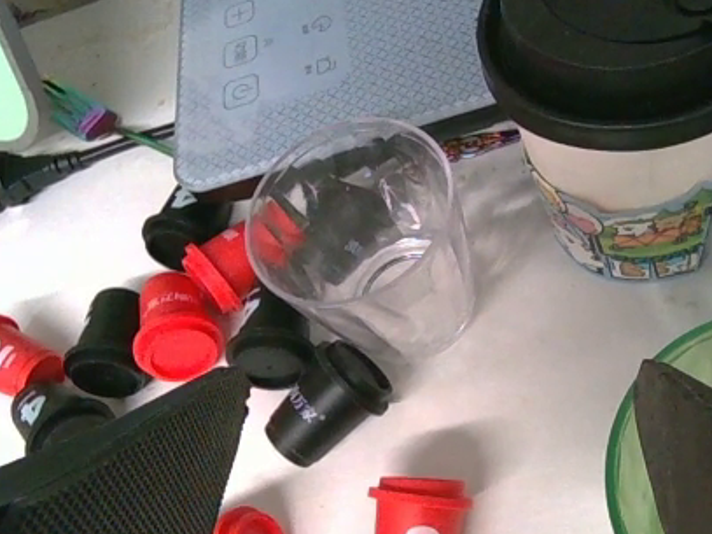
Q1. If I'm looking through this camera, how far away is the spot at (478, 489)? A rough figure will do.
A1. Around 25 cm.

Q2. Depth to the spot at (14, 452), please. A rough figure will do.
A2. Around 33 cm.

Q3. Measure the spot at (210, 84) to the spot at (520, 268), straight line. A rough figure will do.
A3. roughly 17 cm

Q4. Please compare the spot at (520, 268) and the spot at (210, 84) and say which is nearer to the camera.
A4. the spot at (520, 268)

